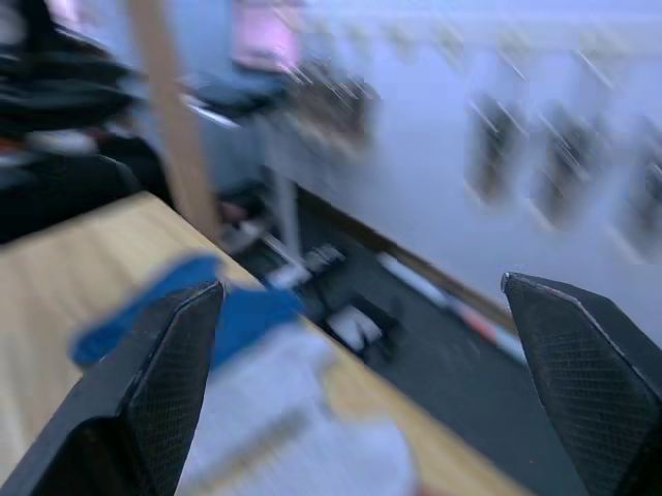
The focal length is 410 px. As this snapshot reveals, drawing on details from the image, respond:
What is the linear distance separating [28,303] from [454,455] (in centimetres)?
45.6

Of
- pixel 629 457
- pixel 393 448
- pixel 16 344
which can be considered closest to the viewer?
pixel 629 457

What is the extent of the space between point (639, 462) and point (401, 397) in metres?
0.268

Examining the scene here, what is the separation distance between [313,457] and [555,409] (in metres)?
0.237

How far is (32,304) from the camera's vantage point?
43.6 centimetres

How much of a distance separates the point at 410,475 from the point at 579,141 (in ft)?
2.683

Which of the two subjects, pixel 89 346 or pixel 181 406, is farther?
pixel 89 346

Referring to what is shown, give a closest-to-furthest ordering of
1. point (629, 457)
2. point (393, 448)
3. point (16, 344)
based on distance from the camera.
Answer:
point (629, 457) < point (393, 448) < point (16, 344)

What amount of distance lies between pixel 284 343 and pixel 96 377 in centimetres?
29.9

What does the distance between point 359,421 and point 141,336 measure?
0.859 feet

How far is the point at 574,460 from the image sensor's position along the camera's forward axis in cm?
7.6

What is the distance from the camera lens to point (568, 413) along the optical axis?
3.04 inches

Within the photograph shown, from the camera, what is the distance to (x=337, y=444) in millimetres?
286

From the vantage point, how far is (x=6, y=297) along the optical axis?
45.0 centimetres

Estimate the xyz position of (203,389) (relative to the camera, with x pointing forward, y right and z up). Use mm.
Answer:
(91, -29, -33)

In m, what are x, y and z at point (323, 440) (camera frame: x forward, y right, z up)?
(0.289, -0.006, -0.142)

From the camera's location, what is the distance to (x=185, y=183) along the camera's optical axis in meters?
0.562

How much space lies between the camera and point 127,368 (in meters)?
0.064

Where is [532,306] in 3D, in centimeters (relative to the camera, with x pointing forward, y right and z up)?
(9.0, 4.5, -1.4)

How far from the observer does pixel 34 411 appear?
32.6 centimetres

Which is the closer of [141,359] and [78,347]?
[141,359]

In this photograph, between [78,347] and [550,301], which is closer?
[550,301]

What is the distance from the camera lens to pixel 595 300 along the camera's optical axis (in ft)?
0.249
